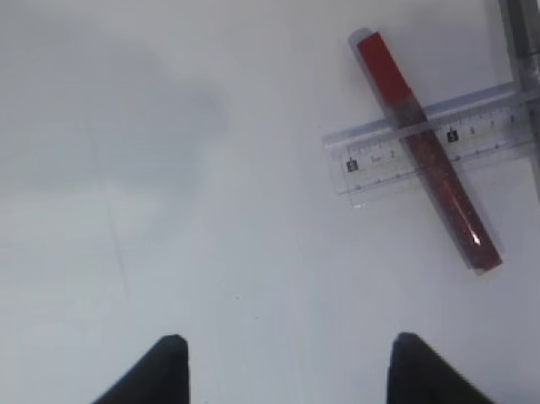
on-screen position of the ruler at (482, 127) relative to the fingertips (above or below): Above.
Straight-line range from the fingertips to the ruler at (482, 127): 7.7 inches.
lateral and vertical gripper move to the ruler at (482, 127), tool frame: Right by 3.8 inches, up by 0.9 inches.
